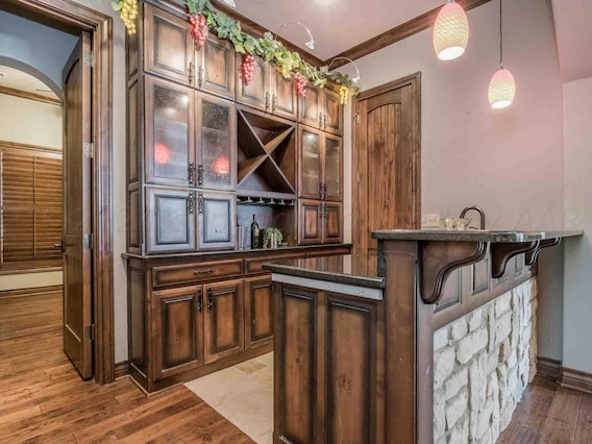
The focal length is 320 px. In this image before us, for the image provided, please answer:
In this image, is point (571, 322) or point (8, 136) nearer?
point (571, 322)

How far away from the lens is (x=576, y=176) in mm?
2214

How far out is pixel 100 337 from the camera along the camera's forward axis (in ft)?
7.99

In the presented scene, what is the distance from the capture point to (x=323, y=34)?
351 centimetres

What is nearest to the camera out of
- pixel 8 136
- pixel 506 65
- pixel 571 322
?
pixel 571 322

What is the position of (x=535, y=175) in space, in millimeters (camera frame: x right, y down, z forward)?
(1952, -378, 2481)

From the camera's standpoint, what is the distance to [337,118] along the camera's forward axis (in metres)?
3.85

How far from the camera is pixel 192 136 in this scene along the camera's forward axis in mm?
2526

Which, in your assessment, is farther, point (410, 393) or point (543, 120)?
point (543, 120)

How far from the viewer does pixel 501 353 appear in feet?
5.83

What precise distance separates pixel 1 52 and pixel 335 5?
288 cm

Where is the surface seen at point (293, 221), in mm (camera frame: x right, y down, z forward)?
(-22, -6, 3405)

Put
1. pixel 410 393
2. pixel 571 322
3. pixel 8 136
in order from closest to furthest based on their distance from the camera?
pixel 410 393
pixel 571 322
pixel 8 136

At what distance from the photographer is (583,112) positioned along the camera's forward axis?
2.19 metres

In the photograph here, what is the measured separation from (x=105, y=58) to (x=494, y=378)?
3.36 m

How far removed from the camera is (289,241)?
343cm

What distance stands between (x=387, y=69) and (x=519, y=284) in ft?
8.69

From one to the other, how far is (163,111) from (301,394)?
2.12 meters

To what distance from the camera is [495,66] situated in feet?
8.91

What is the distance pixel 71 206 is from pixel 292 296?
2341 mm

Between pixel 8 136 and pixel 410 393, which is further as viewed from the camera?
pixel 8 136

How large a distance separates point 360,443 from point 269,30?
375 cm

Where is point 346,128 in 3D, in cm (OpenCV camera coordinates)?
(64, -117, 394)
